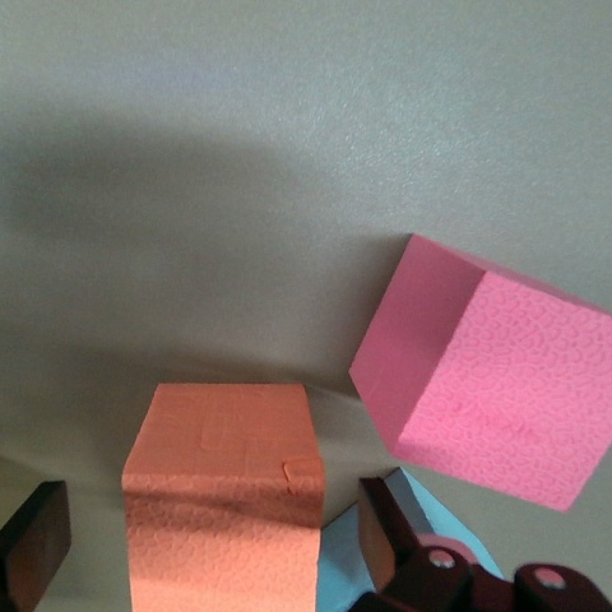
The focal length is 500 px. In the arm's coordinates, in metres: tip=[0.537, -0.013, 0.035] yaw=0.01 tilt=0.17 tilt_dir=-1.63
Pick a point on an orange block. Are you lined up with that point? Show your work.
Orange block: pixel (222, 497)
Spot straight below the gripper: (213, 487)
Error right in the image ≈ 0.005 m
Error up in the image ≈ 0.018 m, after correcting for the viewing angle (in raw pixels, the point is below the landing spot)
Image right, in the arm's axes = (cos(yaw), sin(yaw)) = (cos(0.01), sin(0.01)) = (1.000, 0.010)
Image up, in the arm's axes = (-sin(yaw), cos(yaw)) = (-0.010, 1.000)
Move = error right · image right + error up · image up = 0.005 · (1.000, 0.010) + 0.018 · (-0.010, 1.000) = (0.005, 0.018) m
New position = tip + move = (0.537, -0.013) + (0.005, 0.018) = (0.542, 0.005) m
Length of the move = √(0.005² + 0.018²) = 0.019 m
Lined up (within 0.02 m)? 0.019 < 0.02, so yes
